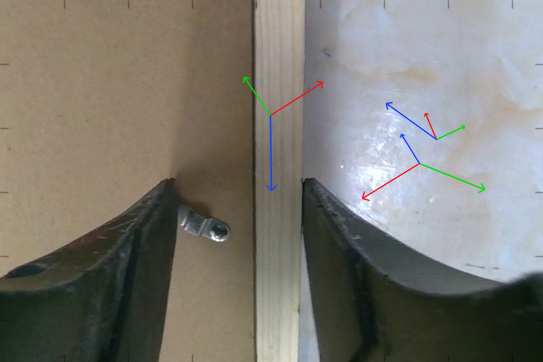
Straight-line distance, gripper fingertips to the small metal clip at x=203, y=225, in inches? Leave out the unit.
0.9
